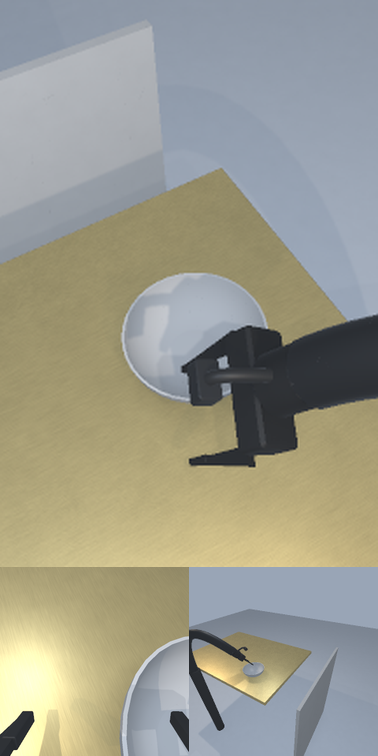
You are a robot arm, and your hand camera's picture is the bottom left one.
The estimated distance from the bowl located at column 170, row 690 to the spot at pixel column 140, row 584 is 16.5 centimetres.
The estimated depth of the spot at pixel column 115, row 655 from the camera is 19.9 centimetres.
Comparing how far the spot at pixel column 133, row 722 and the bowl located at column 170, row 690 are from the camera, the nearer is the spot at pixel column 133, row 722.
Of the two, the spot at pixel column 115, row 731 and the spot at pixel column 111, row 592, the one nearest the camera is the spot at pixel column 115, row 731.
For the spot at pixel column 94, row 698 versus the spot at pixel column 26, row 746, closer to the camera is the spot at pixel column 26, row 746.
